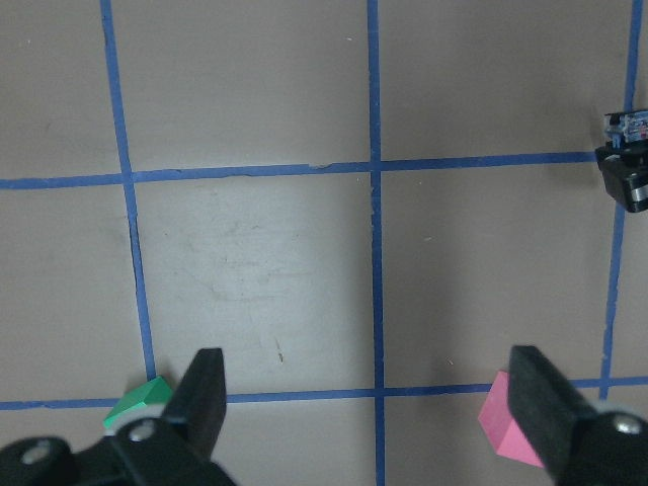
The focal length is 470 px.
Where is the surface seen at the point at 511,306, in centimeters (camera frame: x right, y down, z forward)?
(18.2, 6.6, 48.0)

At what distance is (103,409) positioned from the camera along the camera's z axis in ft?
1.639

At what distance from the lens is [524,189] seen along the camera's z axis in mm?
456

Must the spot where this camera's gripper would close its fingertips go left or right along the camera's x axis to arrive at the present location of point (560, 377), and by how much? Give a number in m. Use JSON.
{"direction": "right", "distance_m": 0.047}

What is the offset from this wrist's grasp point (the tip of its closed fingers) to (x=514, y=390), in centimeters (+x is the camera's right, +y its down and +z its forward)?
(4.2, 0.5, -2.0)

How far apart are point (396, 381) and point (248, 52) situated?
1.163 ft

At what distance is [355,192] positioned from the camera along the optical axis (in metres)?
0.455

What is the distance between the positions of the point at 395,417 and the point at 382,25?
0.390 meters

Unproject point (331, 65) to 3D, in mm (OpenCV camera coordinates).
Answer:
(-1, -160, 431)

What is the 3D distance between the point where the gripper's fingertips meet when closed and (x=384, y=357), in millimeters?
344

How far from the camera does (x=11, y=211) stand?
45.6cm

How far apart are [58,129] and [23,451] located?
42.5cm

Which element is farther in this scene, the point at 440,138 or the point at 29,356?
the point at 29,356

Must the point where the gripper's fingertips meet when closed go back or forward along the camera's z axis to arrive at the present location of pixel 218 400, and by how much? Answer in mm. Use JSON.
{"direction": "back", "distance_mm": 24}

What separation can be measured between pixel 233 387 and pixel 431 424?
215mm

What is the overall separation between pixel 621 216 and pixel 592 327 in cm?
11.7

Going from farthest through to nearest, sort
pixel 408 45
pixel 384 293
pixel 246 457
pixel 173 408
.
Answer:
pixel 246 457, pixel 384 293, pixel 408 45, pixel 173 408

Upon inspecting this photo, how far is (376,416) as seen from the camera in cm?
50.4

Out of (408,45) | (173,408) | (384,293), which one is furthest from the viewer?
(384,293)

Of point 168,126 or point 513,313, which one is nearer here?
point 168,126

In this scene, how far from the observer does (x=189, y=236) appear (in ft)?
1.517

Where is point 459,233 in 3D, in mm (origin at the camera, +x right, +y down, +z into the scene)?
(124, -8, 464)

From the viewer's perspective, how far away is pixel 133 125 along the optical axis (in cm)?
44.0

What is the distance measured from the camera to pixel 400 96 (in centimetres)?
43.7

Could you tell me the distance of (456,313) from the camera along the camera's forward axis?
0.481m

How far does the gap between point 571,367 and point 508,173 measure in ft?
0.710
